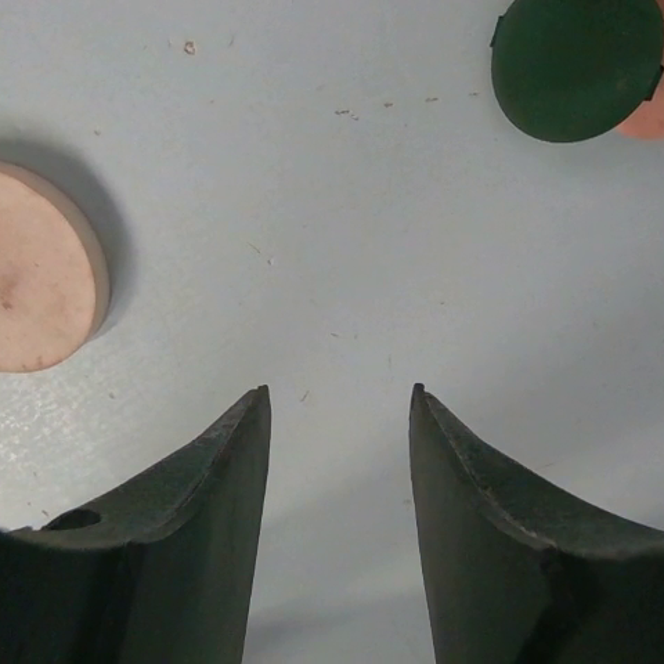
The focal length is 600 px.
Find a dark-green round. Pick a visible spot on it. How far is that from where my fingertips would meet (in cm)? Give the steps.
Where the fingertips would meet: pixel (337, 400), depth ~ 14.9 cm
Dark-green round: pixel (577, 47), depth ~ 18.4 cm
Forward = object depth - fingertip depth = 18.4 - 14.9 = 3.5 cm
Right of the fingertips ~ 7.4 cm
Down from the fingertips ~ -10.5 cm
Total distance = sqrt(forward**2 + right**2 + down**2) = sqrt(3.5**2 + 7.4**2 + (-10.5)**2) = 13.3 cm
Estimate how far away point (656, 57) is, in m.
0.18
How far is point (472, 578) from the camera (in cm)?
7.6
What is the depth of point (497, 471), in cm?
9.2
